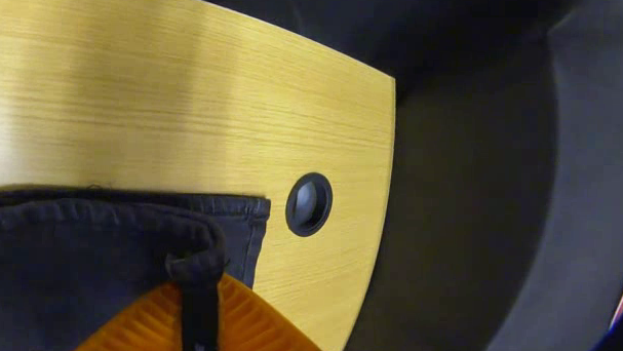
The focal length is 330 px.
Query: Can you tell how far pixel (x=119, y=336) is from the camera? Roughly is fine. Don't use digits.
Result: eighty-three millimetres
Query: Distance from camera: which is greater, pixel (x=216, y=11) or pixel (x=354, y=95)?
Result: pixel (x=354, y=95)
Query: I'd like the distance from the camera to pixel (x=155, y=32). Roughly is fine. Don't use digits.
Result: one hundred sixty-seven millimetres
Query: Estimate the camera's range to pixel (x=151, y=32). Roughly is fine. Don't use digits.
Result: one hundred sixty-five millimetres
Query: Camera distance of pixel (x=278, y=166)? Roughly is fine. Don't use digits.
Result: two hundred sixty-one millimetres
